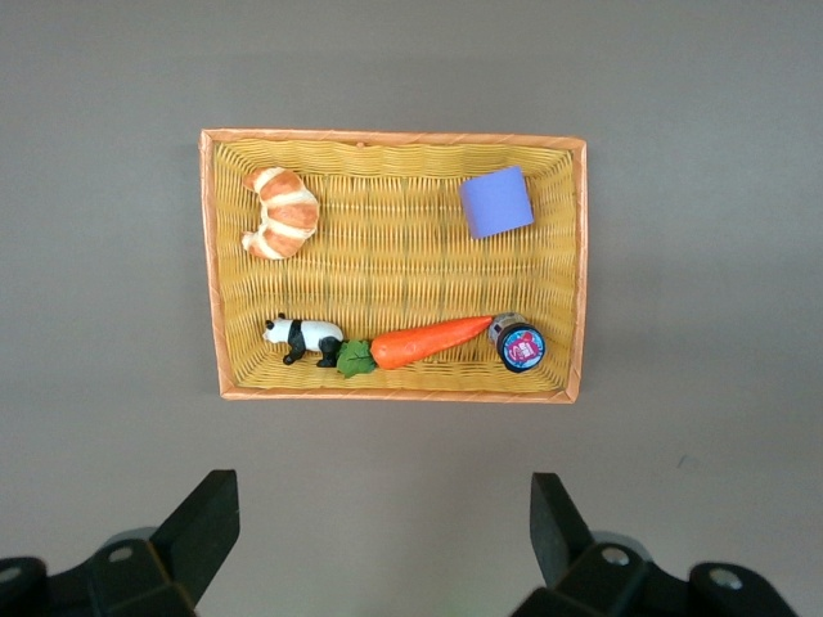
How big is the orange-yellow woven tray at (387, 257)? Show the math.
Actual size ~ 39.7 cm
Edge pixels: (207, 263), (585, 268)
Size in pixels = sqrt((585 - 207)**2 + (268 - 263)**2) = 378 px
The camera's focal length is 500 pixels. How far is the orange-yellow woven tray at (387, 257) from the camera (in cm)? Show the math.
Depth = focal length * actual size / size in pixels = 500 * 39.7 / 378 = 52.5 cm
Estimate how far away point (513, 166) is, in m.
0.508
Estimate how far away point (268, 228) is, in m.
0.531
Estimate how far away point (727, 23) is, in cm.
55.2
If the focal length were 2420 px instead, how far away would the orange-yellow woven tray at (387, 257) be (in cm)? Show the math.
Depth = focal length * actual size / size in pixels = 2420 * 39.7 / 378 = 254.2 cm
